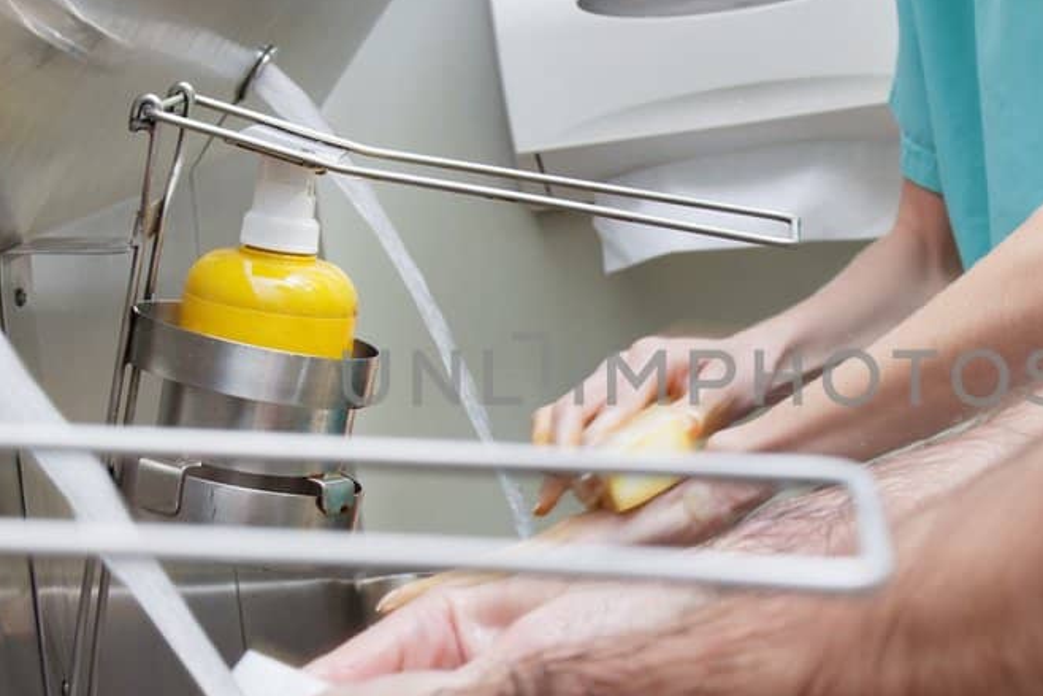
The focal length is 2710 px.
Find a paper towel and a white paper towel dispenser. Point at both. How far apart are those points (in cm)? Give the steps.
Paper towel: at (767, 186), depth: about 183.5 cm
White paper towel dispenser: at (704, 30), depth: about 174.3 cm
Offset in the image plane: about 10.3 cm
Depth offset = 183.5 - 174.3 = 9.2 cm
Total distance = sqrt(offset in the image plane^2 + depth offset^2) = sqrt(10.3^2 + 9.2^2) = 13.8 cm
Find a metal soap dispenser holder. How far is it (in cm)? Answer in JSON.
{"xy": [248, 406], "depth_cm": 105.7}
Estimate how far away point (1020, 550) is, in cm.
77.5
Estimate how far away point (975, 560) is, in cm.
78.0
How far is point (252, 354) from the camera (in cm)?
105.7
